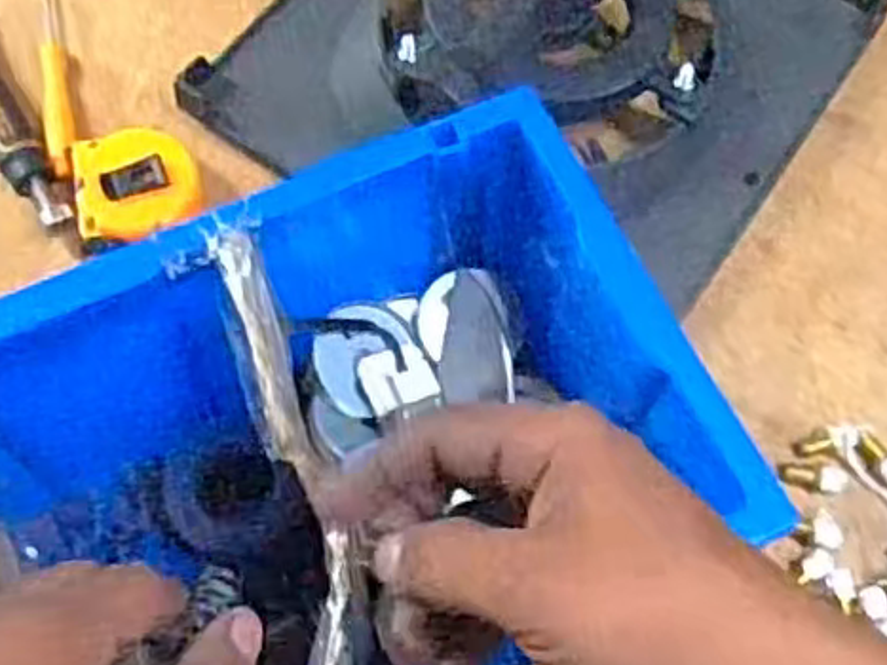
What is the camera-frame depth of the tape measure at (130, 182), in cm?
63.0
